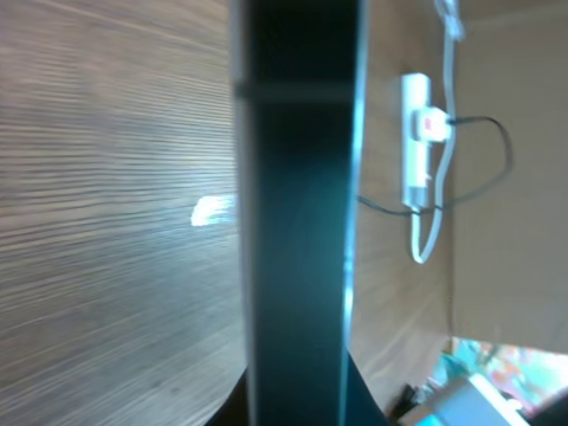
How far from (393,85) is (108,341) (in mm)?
482

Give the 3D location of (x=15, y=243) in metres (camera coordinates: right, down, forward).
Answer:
(-0.111, 0.013, 0.164)

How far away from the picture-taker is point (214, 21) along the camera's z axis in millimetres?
252

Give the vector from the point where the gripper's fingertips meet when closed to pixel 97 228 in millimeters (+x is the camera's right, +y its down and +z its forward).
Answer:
(-95, -26, 97)

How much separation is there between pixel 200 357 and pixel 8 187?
148 mm

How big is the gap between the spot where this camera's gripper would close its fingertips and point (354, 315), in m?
0.373

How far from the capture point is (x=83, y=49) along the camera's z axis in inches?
7.25

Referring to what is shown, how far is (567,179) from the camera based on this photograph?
766 millimetres

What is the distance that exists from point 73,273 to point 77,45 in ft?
0.349

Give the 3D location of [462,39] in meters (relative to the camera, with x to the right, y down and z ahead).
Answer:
(0.407, -0.396, 0.851)

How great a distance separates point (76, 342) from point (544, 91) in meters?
0.925

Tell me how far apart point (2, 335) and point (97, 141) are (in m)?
0.093

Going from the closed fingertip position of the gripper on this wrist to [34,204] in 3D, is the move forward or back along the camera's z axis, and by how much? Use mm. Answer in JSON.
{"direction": "forward", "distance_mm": 74}

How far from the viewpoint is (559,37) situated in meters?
0.750

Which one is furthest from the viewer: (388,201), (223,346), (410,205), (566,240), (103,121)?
(566,240)

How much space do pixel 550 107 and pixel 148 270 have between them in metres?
0.875

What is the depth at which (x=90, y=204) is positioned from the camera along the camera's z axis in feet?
0.620

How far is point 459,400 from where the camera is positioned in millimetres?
100

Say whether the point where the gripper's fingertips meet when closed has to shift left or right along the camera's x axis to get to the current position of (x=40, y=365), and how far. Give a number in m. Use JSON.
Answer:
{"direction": "left", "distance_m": 0.111}

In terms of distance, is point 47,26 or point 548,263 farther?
point 548,263

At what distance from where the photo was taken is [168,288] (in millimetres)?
228

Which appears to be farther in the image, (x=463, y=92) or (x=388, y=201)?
(x=463, y=92)

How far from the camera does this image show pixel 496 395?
0.334ft

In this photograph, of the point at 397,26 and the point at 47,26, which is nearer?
the point at 47,26

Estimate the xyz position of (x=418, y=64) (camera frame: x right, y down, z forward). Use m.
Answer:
(0.228, -0.252, 0.637)

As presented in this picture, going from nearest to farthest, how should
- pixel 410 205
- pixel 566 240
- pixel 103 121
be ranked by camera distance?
1. pixel 103 121
2. pixel 410 205
3. pixel 566 240

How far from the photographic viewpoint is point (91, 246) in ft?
0.623
